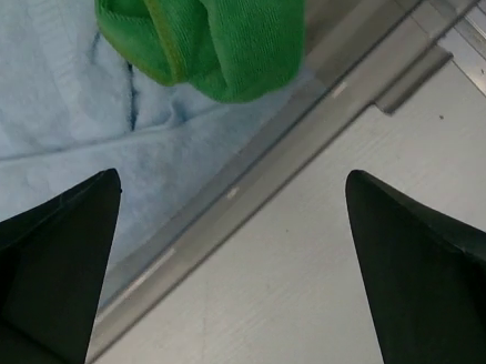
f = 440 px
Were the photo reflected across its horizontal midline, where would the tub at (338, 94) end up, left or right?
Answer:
right
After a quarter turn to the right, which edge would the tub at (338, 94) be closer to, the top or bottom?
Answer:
bottom
